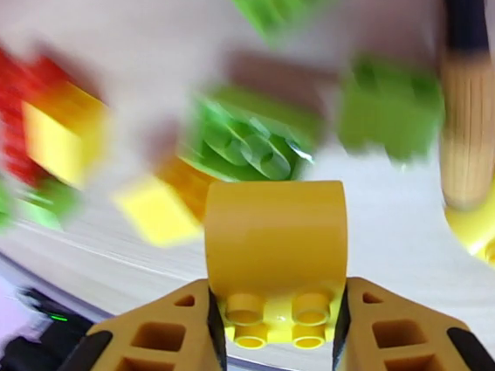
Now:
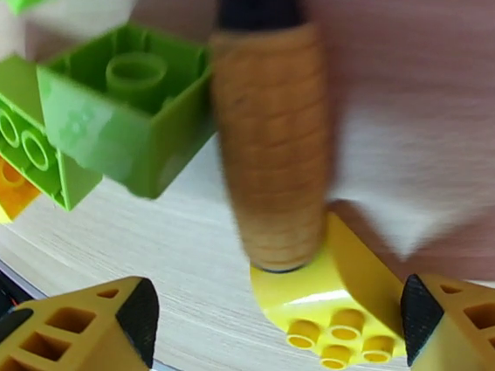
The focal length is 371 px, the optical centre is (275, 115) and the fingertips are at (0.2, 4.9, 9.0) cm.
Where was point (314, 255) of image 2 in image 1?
[488, 194]
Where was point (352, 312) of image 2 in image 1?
out of view
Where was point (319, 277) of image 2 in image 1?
out of view
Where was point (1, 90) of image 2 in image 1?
[239, 109]
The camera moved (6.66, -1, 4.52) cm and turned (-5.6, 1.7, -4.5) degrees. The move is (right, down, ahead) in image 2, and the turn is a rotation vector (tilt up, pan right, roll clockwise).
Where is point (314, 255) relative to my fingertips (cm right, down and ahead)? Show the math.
In image 1: (488, 194)
Lens distortion: too large to triangulate
Estimated depth ≈ 8.1 cm
Right of the camera = (x − centre x) × depth ÷ focal length = (314 − 275) × 8.1 ÷ 371 = 0.9 cm
Down from the camera = (y − centre y) × depth ÷ focal length = (255 − 115) × 8.1 ÷ 371 = 3.1 cm
From the fingertips = (right, down, depth) − fingertips = (0.9, 3.1, 8.1) − (0.2, 4.9, 9.0) = (0.7, -1.8, -0.9) cm
Between the fingers? no
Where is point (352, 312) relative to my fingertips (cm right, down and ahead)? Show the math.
In image 1: out of view, so can't triangulate
Estimated depth ≈ 8.2 cm
Right of the camera ≈ 1.9 cm
Down from the camera ≈ 5.0 cm
From the fingertips = (right, down, depth) − fingertips = (1.9, 5.0, 8.2) − (0.2, 4.9, 9.0) = (1.7, 0.1, -0.8) cm
Between the fingers? yes
